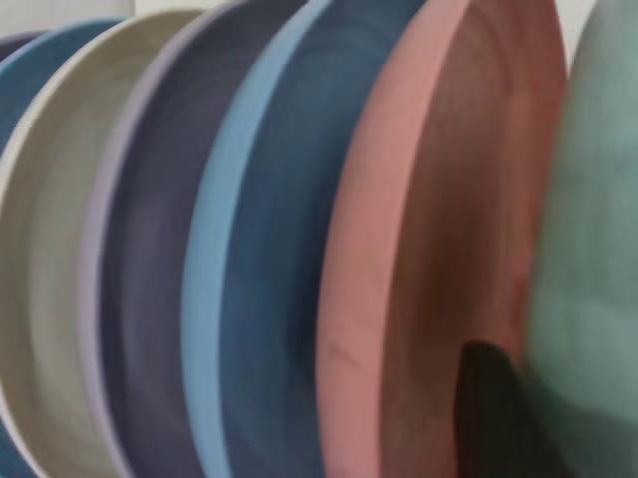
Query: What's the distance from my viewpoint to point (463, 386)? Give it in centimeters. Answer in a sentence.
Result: The distance from the camera to point (463, 386) is 11.6 centimeters.
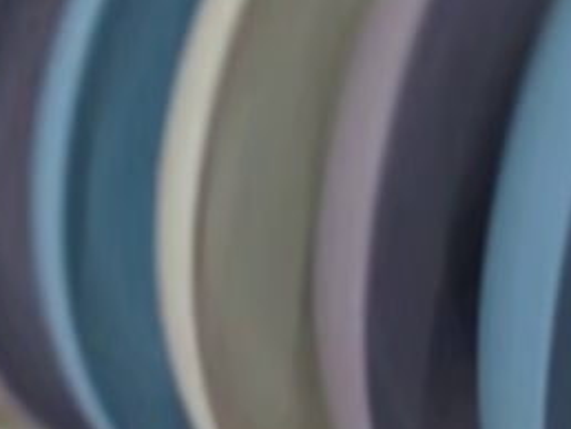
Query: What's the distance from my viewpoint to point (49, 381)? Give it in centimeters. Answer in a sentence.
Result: The distance from the camera to point (49, 381) is 30.3 centimeters.
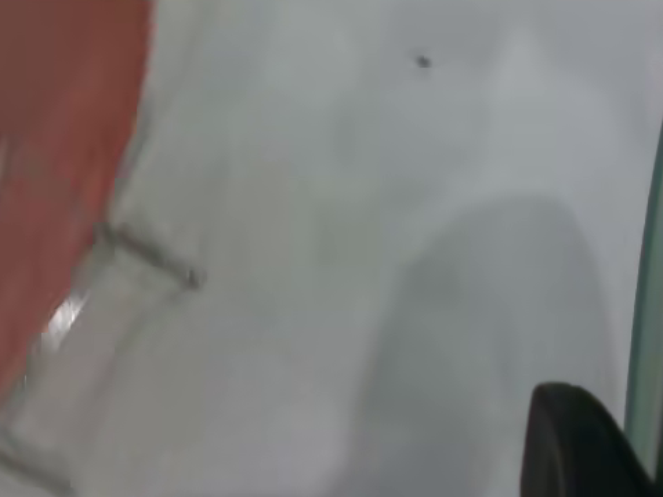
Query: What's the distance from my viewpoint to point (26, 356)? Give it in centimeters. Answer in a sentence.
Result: The distance from the camera to point (26, 356) is 28.5 centimeters.
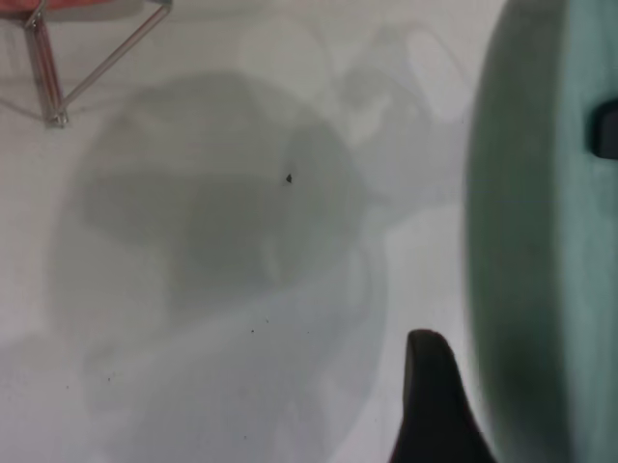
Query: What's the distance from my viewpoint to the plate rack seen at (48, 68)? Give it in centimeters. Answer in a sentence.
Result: The distance from the camera to the plate rack seen at (48, 68) is 22.5 centimeters.
